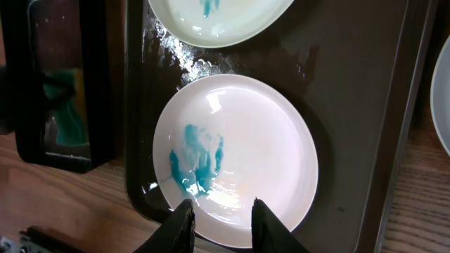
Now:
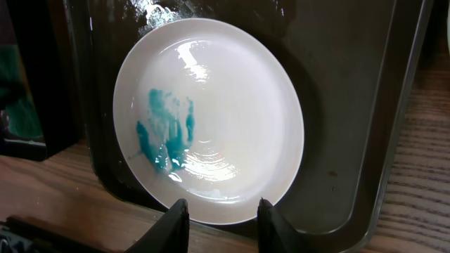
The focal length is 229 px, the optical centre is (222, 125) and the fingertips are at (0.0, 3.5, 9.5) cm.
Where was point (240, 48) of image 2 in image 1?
[268, 100]
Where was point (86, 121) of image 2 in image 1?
[125, 145]
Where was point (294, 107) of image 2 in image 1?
[310, 150]
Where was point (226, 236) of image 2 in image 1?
out of view
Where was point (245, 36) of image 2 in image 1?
[271, 90]
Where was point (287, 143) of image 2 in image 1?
[303, 179]
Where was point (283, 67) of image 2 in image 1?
[302, 118]
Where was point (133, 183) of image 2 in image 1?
[159, 204]
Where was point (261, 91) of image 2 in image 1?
[282, 135]
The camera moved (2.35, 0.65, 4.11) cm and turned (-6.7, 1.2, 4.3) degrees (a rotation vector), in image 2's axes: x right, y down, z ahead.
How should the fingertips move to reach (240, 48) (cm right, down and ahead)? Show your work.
In image 1: (268, 100)
Lens distortion: small
With the camera's turn undone = (268, 100) rotated by (6.7, -1.2, -4.3) degrees = (261, 69)
Parallax in x = 261 - 240 = 21 px
Pixels from centre = 261 - 222 = 39 px
Depth = (focal length * move right - pixels from centre * move ahead) / parallax = (229 * 2.35 - 39 * 4.11) / 21 = (538.15 - 160.29) / 21 = 377.86 / 21 = 18.0 cm
Right of the camera = (x - centre x) * depth / focal length = (240 - 222) * 18.0 / 229 = 1.4 cm
Down from the camera = (y - centre y) * depth / focal length = (48 - 125) * 18.0 / 229 = -6.1 cm
From the fingertips = (right, down, depth) - fingertips = (1.4, -6.1, 18.0) - (0.0, 3.5, 9.5) = (1.4, -9.6, 8.5) cm
Would the fingertips close on that exact spot? no
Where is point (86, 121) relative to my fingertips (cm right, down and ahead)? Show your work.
In image 1: (125, 145)
Lens distortion: small
With the camera's turn undone = (125, 145) rotated by (6.7, -1.2, -4.3) degrees = (121, 126)
Parallax in x = 121 - 86 = 35 px
Pixels from centre = 121 - 222 = -101 px
Depth = (focal length * move right - pixels from centre * move ahead) / parallax = (229 * 2.35 - (-101) * 4.11) / 35 = (538.15 - (-415.11)) / 35 = 953.26 / 35 = 27.2 cm
Right of the camera ≈ -16.4 cm
Down from the camera ≈ -0.5 cm
From the fingertips = (right, down, depth) - fingertips = (-16.4, -0.5, 27.2) - (0.0, 3.5, 9.5) = (-16.4, -4.0, 17.7) cm
Would the fingertips close on that exact spot? no
